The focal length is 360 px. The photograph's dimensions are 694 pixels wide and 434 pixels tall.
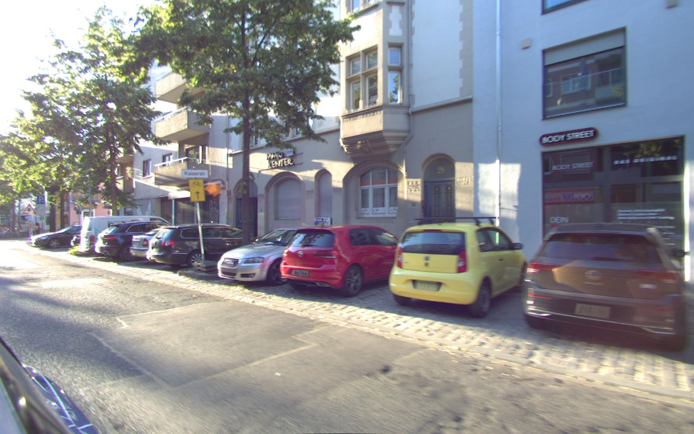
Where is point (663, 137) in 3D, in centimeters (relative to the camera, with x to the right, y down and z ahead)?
(784, -184, 878)

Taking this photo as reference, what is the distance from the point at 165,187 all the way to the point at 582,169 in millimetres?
24210

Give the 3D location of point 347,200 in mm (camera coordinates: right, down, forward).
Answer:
(237, -622, 15411)

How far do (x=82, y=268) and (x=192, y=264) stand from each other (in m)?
5.21

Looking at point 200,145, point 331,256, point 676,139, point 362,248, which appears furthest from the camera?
point 200,145

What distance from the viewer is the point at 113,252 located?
14619 millimetres

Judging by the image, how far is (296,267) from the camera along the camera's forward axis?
741 centimetres

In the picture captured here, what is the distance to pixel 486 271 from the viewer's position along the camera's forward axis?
18.3ft

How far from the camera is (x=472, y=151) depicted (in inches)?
461

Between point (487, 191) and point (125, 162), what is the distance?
106 feet

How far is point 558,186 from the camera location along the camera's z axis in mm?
10239

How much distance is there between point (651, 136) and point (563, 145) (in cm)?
185

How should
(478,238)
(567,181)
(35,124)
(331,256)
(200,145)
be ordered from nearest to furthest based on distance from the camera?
(478,238) < (331,256) < (567,181) < (35,124) < (200,145)

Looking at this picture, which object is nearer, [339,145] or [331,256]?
[331,256]

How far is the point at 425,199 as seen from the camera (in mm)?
12966

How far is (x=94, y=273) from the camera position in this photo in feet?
39.5

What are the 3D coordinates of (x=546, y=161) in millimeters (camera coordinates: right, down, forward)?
(5940, -1533, 10461)

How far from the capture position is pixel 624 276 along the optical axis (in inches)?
157

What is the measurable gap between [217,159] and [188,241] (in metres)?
11.3

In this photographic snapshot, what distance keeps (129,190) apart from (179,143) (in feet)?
29.3

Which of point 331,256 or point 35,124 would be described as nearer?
point 331,256

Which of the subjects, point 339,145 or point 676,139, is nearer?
point 676,139

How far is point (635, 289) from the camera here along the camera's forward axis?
4.01 metres
